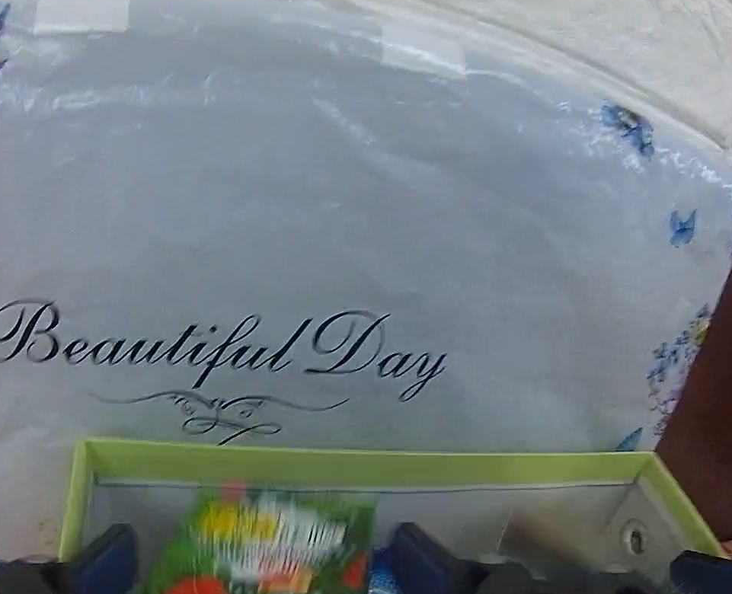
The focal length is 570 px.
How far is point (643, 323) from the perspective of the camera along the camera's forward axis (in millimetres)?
244

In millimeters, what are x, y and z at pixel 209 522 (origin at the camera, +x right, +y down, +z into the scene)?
(-39, 57, 131)

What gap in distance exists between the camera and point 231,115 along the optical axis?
6.52 inches

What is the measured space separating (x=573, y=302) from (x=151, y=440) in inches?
7.11

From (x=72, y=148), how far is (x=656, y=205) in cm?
22.4

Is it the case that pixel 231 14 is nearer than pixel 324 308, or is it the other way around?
pixel 231 14

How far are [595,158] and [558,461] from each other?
0.136m

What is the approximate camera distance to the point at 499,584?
0.296 feet

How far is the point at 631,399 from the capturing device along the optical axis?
0.262m

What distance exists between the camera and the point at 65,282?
0.554ft

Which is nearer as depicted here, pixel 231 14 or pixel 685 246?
pixel 231 14

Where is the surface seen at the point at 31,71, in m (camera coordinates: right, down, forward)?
(-0.096, -0.074, 0.141)

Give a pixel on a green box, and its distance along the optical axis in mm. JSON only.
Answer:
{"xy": [256, 589], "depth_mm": 117}

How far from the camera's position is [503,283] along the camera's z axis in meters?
0.215

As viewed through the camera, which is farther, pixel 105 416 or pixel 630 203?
pixel 630 203

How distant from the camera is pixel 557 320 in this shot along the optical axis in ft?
0.751

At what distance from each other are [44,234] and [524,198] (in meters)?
0.167

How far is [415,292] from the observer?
20.6 cm
